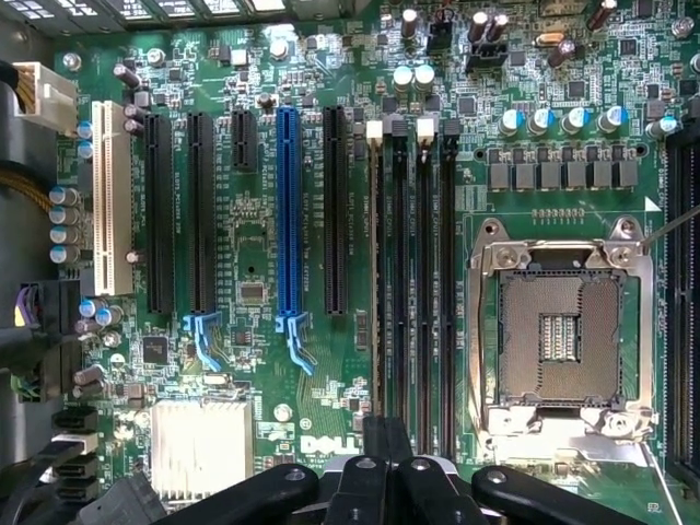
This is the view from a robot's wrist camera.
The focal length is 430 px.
[request] How much distance separates the camera from the point at (179, 212), in centimetres? Tell me briefly.
[reply] Close to 20.0cm.
[request] Compute the depth of the point at (270, 314) in camera coordinates. Answer in centimetres. Tell me briefly.
[reply] 19.8cm or so.
[request] For this image, is the point at (281, 259) less than 9cm away from the camera? Yes or no?
[reply] no
